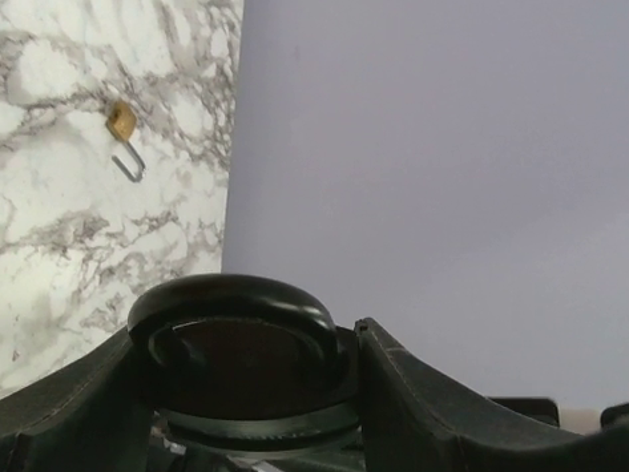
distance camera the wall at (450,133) roughly 74.7 cm
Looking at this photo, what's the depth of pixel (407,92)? roughly 75.6 cm
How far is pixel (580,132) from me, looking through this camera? roughly 70.9 cm
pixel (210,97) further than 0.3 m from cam yes
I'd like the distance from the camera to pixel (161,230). roughly 60.2 cm
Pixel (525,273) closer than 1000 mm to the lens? yes
